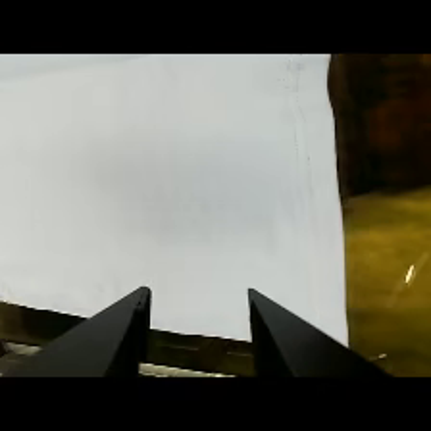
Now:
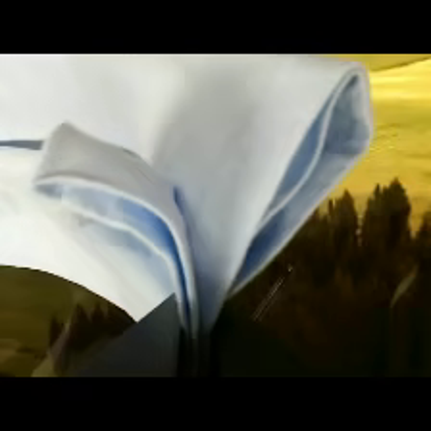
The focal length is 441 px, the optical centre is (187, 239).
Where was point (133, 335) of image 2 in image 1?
on the gripper
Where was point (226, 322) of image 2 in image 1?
on the gripper
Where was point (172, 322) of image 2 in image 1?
on the gripper
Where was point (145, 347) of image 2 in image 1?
on the gripper
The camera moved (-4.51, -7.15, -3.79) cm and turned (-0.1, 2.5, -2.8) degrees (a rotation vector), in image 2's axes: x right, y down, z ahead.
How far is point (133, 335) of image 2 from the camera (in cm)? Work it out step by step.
Match in image 1: it moves with the camera, so can't triangulate
Estimated depth ≈ 12.0 cm
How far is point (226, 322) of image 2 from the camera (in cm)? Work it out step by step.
Match in image 1: it moves with the camera, so can't triangulate
Estimated depth ≈ 13.2 cm
